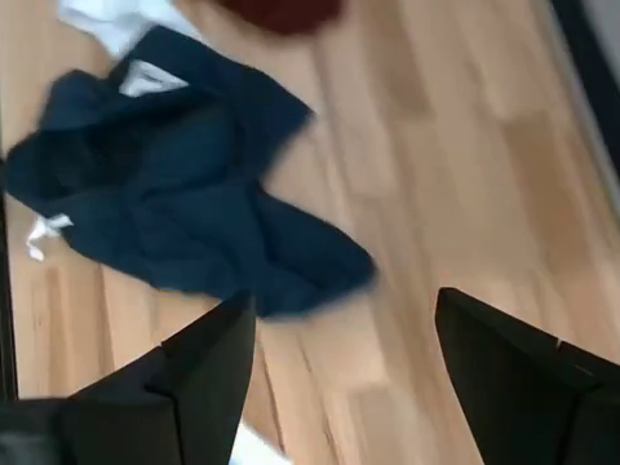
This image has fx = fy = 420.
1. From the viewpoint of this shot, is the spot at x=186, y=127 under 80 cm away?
yes
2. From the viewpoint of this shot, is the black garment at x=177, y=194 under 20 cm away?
no
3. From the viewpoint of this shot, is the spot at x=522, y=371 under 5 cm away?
no
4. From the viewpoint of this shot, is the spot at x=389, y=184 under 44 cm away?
yes
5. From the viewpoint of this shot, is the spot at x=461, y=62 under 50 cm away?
yes
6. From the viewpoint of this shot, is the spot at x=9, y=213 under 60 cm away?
yes
